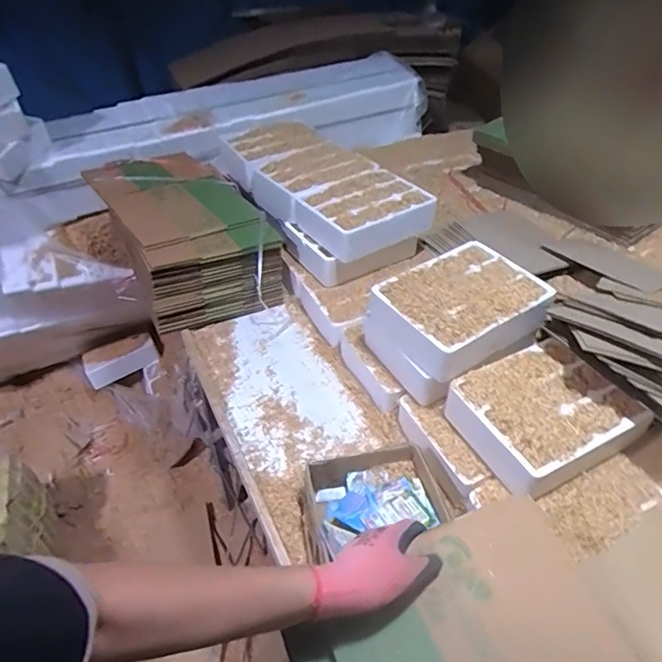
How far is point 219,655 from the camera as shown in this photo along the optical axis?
1.288 metres

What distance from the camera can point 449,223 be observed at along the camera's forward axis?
1.217 metres

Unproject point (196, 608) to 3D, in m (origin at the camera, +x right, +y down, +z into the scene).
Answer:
(-0.108, 0.224, 0.414)

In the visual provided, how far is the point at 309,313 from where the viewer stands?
1.083 meters

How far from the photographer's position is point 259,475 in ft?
2.669

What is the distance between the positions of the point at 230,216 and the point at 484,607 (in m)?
0.890

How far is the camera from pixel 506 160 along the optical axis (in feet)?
4.579

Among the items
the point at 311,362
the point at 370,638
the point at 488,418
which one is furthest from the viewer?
the point at 311,362

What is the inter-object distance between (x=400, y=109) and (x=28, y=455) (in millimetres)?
1640

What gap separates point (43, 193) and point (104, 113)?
32.6 cm

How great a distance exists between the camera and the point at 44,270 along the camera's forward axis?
137.9 centimetres

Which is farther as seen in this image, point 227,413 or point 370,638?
point 227,413

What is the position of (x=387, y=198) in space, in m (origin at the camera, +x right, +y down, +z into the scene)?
(0.117, -0.273, 1.062)

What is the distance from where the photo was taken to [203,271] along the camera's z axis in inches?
40.02

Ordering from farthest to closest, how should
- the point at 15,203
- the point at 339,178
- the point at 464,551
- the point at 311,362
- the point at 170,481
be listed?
the point at 170,481, the point at 15,203, the point at 339,178, the point at 311,362, the point at 464,551

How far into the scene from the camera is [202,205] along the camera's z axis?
3.714 feet

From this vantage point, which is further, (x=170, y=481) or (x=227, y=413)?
(x=170, y=481)

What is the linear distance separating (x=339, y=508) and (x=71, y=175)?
108.9cm

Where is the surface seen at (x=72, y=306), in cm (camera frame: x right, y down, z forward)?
(-74.6, -7.2, 148.5)

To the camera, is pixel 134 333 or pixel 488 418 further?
pixel 134 333

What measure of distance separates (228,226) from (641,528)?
0.892 meters

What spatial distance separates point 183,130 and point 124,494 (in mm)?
1118

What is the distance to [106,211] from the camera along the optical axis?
56.11 inches
